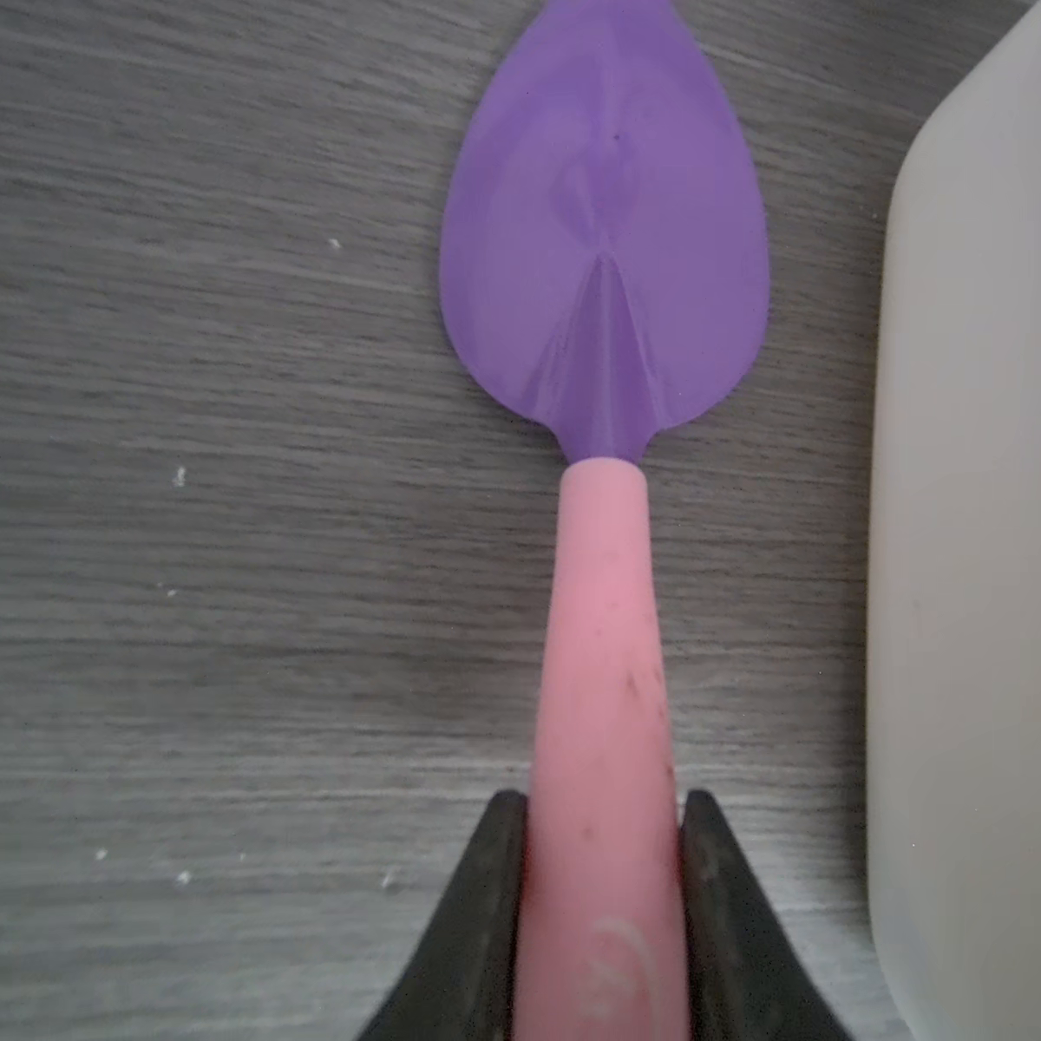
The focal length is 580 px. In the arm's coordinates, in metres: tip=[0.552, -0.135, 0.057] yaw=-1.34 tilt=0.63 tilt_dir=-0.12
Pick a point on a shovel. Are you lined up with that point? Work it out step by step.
Shovel: pixel (604, 252)
Where the gripper would land if lowered straight down: (593, 830)
Offset right in the picture ≈ 0.004 m
Offset up in the picture ≈ 0.097 m
Picture right, in the arm's axes = (cos(yaw), sin(yaw)) = (cos(-1.34), sin(-1.34)) = (0.229, -0.973)
Picture up, in the arm's axes = (-sin(yaw), cos(yaw)) = (0.973, 0.229)
Move = offset right × picture right + offset up × picture up = 0.004 × (0.229, -0.973) + 0.097 × (0.973, 0.229) = (0.095, 0.018) m
Goal = tip + move = (0.552, -0.135) + (0.095, 0.018) = (0.647, -0.117) m
Length of the move = √(0.095² + 0.018²) = 0.097 m
Lined up (within 0.02 m)? 0.097 ≥ 0.02, so no
